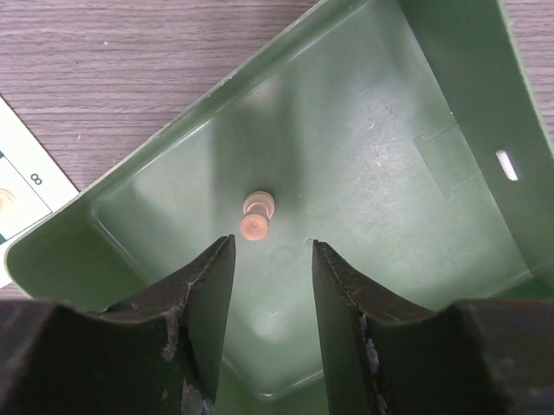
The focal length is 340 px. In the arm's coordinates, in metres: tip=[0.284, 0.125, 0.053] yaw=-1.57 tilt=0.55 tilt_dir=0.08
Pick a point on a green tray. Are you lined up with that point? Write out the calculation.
Green tray: at (377, 117)
Spot straight below the gripper: (276, 217)
Gap right in the image ≈ 0.049 m
Gap up in the image ≈ 0.054 m
Image right, in the arm's axes = (cos(yaw), sin(yaw)) = (cos(-1.57), sin(-1.57)) = (0.001, -1.000)
Image up, in the arm's axes = (-sin(yaw), cos(yaw)) = (1.000, 0.001)
Move = gap right × image right + gap up × image up = 0.049 × (0.001, -1.000) + 0.054 × (1.000, 0.001) = (0.054, -0.049) m
New position = tip + move = (0.284, 0.125) + (0.054, -0.049) = (0.338, 0.076) m
Length of the move = √(0.054² + (-0.049)²) = 0.073 m
Lined up (within 0.02 m)? 0.073 ≥ 0.02, so no
